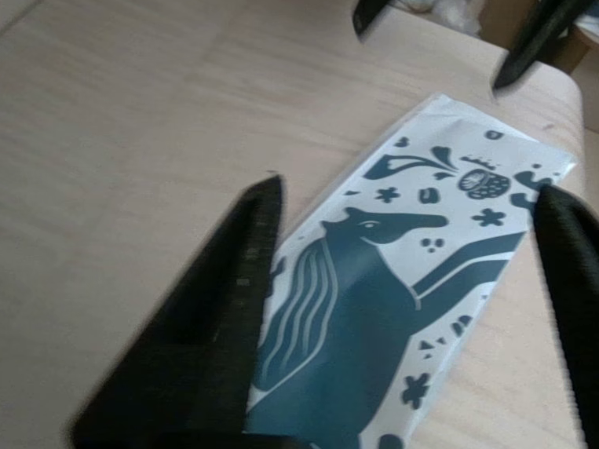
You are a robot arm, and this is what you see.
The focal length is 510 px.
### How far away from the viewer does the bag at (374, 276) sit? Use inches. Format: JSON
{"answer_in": 9.8}

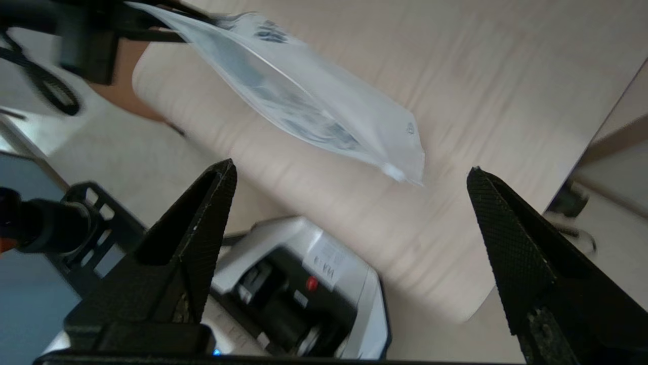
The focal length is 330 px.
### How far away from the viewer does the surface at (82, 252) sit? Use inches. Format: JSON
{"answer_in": 22.5}

